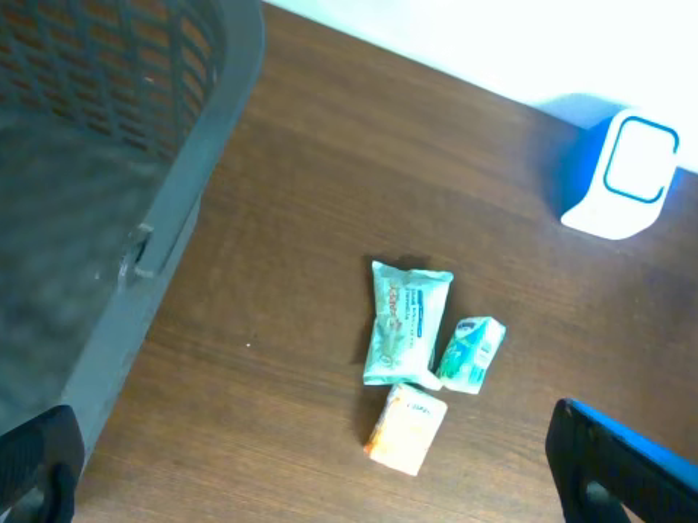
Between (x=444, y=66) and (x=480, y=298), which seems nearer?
(x=480, y=298)

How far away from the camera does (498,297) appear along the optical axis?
0.547 metres

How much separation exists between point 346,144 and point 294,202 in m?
0.096

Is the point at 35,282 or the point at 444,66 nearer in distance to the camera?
the point at 35,282

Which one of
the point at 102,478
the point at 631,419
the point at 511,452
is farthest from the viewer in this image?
the point at 631,419

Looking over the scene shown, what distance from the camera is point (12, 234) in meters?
0.429

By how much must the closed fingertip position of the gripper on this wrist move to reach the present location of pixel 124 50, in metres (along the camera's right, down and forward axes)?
(-0.154, -0.186, 0.232)

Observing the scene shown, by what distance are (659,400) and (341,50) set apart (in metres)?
0.558

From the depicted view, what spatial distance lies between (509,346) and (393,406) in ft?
0.539

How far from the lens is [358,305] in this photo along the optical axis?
1.658 ft

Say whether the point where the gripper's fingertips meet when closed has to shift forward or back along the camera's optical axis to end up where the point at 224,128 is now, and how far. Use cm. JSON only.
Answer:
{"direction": "forward", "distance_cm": 12.2}

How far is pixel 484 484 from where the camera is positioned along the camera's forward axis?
49.6cm

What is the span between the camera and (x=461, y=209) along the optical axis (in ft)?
1.842

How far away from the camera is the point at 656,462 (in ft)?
0.239

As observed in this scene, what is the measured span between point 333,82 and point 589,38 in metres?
0.274

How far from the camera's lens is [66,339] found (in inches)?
16.54

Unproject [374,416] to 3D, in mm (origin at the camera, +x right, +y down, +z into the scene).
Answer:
(25, 158, 484)

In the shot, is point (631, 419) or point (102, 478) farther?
point (631, 419)

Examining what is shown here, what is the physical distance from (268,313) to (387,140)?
24.6 centimetres

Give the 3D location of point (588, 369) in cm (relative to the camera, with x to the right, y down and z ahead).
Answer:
(27.2, 12.4, 55.5)

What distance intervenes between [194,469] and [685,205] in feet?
2.224

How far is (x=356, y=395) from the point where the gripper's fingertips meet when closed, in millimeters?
403

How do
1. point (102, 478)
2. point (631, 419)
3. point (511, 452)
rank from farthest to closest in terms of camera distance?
point (631, 419)
point (511, 452)
point (102, 478)

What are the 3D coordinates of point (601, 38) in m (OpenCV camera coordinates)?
(0.258, -0.230, 0.500)

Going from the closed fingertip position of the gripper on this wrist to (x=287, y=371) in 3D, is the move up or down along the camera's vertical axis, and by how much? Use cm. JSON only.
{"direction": "down", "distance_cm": 7.6}

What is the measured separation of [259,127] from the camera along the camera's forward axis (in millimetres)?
524

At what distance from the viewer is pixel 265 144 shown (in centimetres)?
52.1
